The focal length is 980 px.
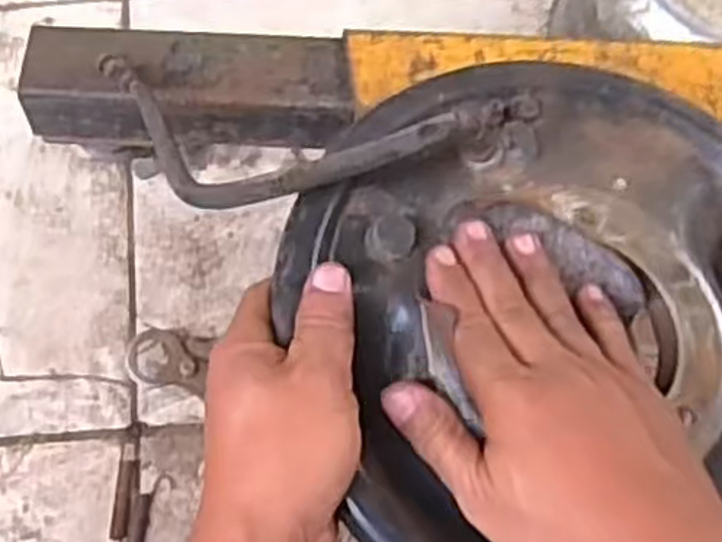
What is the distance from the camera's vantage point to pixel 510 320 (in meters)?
0.437

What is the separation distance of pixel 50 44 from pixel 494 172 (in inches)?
13.56

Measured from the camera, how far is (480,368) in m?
0.421

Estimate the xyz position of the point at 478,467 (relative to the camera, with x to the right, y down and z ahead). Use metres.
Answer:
(0.044, 0.075, 0.404)

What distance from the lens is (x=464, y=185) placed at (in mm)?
479

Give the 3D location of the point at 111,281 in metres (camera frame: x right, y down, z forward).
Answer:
(-0.203, 0.008, 0.776)

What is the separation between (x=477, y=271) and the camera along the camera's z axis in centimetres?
45.0

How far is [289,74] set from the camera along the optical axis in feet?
2.194

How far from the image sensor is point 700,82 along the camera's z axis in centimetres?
68.9

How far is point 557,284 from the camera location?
45.8 cm

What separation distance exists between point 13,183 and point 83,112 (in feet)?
0.504

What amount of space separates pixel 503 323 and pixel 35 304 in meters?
0.457

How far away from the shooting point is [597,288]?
47.2 centimetres

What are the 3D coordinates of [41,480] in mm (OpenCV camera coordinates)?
(-238, 154, 717)

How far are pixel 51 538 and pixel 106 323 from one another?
163 mm

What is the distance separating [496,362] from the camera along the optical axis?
419 millimetres
